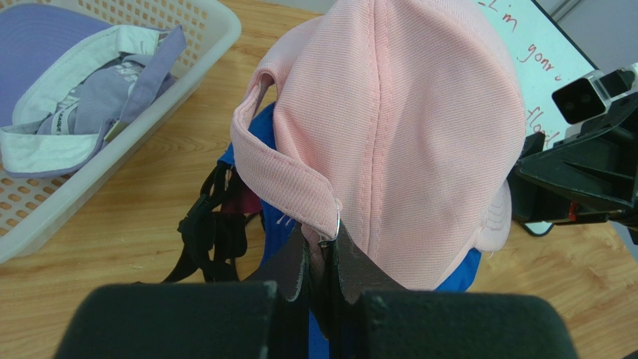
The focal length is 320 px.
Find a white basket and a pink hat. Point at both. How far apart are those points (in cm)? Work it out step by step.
White basket: at (27, 227), depth ≈ 20.3 cm
Pink hat: at (399, 120), depth ≈ 13.7 cm
Offset across the image ≈ 22.7 cm
Depth offset = 20.3 - 13.7 = 6.6 cm
Straight-line distance = √(offset across the image² + depth offset²) = √(22.7² + 6.6²) = 23.6 cm
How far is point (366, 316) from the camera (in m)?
0.035
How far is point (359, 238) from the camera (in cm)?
14.0
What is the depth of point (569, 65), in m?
0.553
